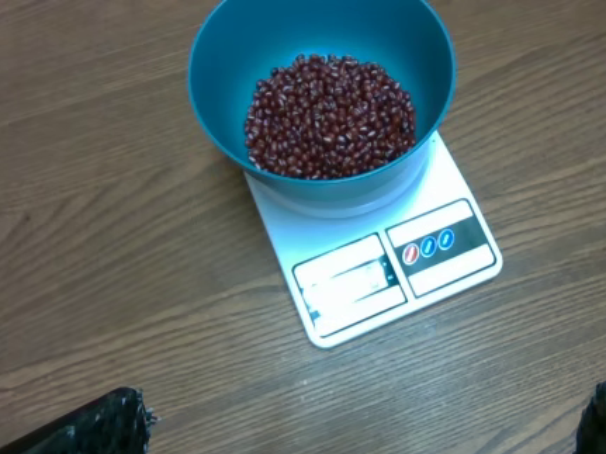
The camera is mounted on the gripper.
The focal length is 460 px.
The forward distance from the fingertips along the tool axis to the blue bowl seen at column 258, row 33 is 29 cm.
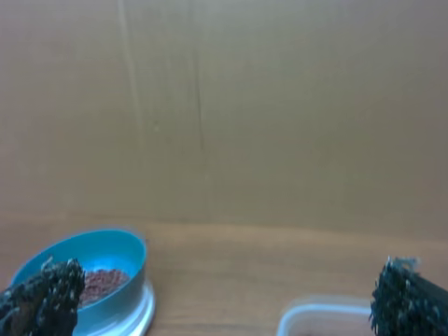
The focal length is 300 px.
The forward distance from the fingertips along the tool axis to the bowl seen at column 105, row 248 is 31 cm.
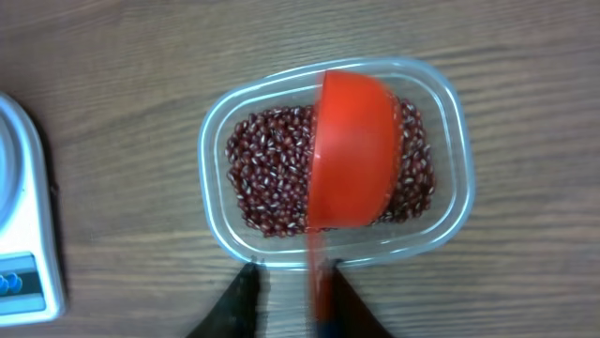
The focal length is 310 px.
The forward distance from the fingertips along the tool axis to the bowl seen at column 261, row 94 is 12 cm.
